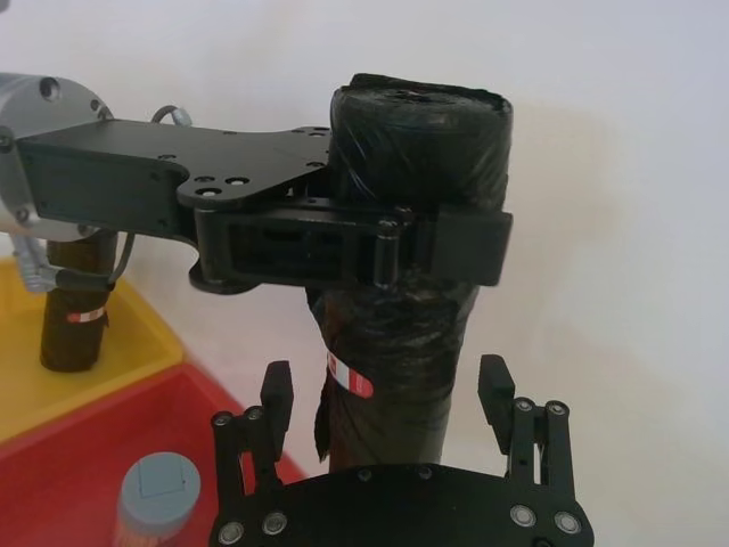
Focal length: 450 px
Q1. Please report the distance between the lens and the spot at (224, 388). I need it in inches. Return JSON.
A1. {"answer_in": 15.3}

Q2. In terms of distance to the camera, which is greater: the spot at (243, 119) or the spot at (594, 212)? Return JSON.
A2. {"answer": "spot at (243, 119)"}

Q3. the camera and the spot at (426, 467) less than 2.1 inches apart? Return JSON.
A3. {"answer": false}

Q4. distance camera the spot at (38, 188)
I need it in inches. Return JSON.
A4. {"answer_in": 5.5}

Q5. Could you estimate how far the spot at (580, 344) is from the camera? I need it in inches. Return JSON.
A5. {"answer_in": 9.0}

